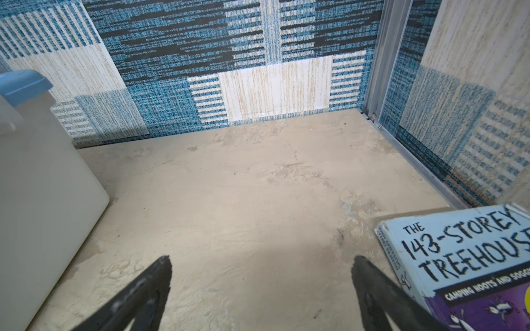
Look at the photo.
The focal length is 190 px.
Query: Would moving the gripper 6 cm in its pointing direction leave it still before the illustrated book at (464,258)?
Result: No
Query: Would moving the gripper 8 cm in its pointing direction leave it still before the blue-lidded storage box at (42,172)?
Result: Yes
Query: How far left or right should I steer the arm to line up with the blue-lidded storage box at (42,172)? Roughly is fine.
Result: Left 25 cm
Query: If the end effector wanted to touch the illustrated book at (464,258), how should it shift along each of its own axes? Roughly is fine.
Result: Right 18 cm; down 6 cm; forward 5 cm
